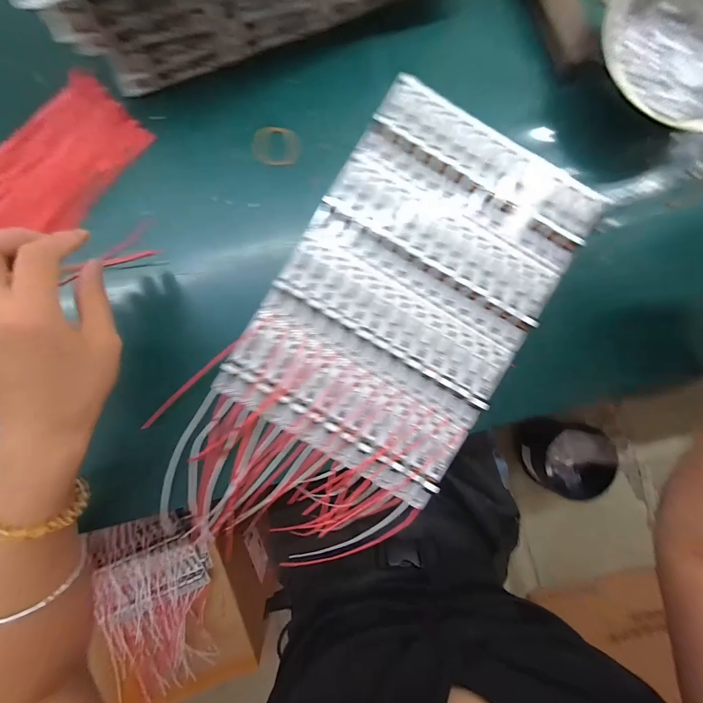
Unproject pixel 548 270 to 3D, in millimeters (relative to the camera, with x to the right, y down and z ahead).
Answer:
(163, -67, 278)

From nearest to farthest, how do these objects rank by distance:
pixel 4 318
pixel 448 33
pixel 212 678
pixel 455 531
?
pixel 4 318 < pixel 212 678 < pixel 448 33 < pixel 455 531

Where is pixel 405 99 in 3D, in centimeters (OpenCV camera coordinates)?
(4.4, -20.6, 27.5)

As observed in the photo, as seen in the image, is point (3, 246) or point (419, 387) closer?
point (3, 246)

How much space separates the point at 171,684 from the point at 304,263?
322mm

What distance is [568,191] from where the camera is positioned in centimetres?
28.1

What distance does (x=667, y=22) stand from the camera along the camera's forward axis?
273 mm

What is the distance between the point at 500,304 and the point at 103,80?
1.176ft

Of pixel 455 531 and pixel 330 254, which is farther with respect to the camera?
pixel 455 531

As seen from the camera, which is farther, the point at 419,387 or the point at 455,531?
the point at 455,531

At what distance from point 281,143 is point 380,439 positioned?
259 mm

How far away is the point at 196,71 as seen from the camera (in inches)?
10.79

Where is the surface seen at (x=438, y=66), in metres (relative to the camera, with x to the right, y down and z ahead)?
(0.087, -0.284, 0.335)

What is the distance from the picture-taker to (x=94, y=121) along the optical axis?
26.4cm

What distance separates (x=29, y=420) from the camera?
197mm

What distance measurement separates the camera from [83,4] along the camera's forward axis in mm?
213

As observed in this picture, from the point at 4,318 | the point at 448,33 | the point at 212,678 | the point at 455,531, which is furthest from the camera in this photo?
the point at 455,531

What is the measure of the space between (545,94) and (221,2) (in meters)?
0.283

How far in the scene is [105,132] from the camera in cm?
26.5

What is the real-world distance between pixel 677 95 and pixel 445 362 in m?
0.290

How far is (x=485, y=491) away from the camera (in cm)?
40.9

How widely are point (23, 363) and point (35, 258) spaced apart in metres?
0.059

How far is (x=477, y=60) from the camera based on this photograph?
1.062 ft
